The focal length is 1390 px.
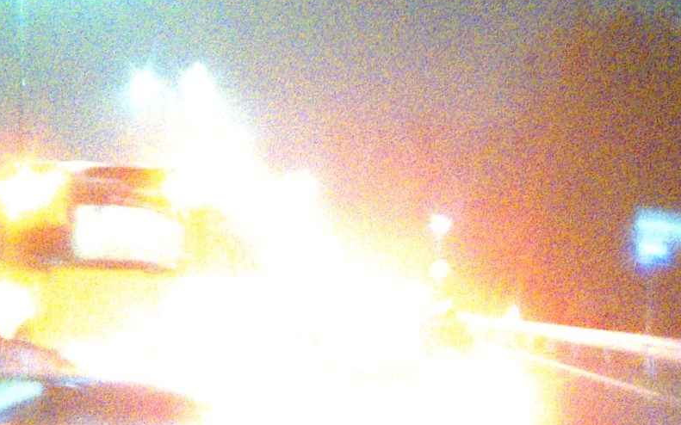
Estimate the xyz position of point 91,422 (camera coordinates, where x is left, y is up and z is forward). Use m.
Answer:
(3.18, -2.57, 17.70)

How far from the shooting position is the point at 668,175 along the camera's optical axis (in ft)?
91.2

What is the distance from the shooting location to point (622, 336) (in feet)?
91.5

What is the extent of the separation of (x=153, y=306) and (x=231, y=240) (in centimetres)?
743

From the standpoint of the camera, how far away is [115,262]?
17880 millimetres

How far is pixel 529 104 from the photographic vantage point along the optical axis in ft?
139

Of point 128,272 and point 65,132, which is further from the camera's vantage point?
point 65,132

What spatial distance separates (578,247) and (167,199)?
12.2m

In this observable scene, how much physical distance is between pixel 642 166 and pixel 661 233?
1.33 metres

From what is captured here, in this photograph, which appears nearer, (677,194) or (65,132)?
(677,194)

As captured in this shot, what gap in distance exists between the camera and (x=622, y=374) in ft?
91.1

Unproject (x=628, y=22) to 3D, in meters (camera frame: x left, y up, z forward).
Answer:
(-8.59, 5.36, 41.65)

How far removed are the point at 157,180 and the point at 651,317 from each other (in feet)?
43.4

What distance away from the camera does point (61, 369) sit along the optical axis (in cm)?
1782

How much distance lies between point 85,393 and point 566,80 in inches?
992

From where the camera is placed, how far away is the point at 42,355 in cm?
1780

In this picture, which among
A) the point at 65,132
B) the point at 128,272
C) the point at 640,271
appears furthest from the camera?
the point at 65,132

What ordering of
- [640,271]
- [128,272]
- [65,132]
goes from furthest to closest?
1. [65,132]
2. [640,271]
3. [128,272]

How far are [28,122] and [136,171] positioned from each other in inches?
536

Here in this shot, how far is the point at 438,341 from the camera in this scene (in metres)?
8.32

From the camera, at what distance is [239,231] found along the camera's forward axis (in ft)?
85.3

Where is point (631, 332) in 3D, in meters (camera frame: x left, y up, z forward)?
(-5.88, -2.31, 27.89)
